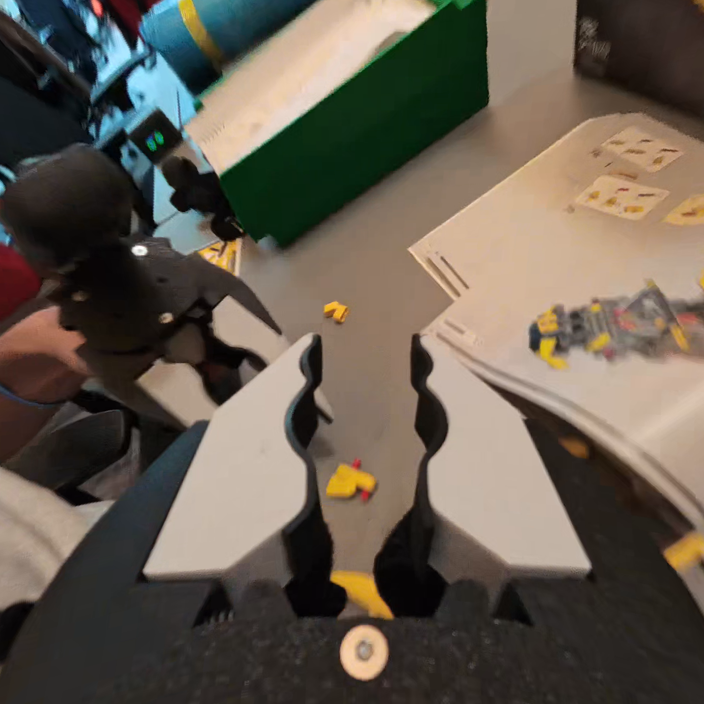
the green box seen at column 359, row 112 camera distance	376mm
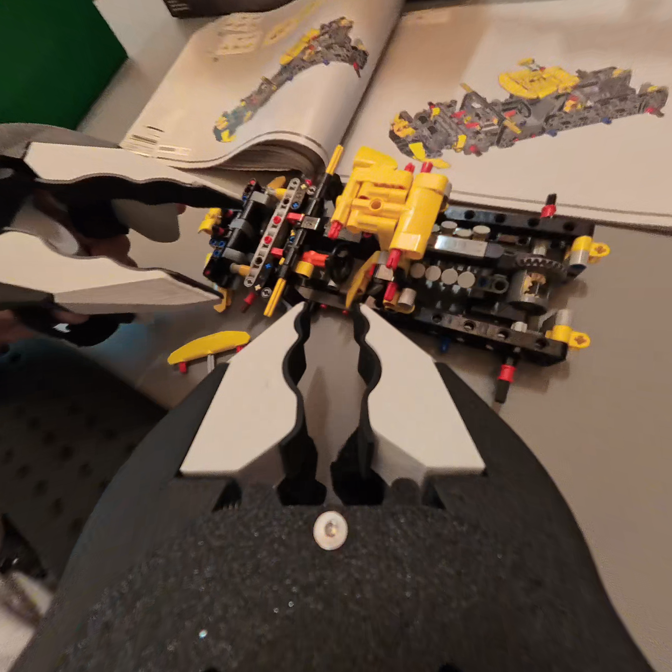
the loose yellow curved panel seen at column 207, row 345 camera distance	203mm
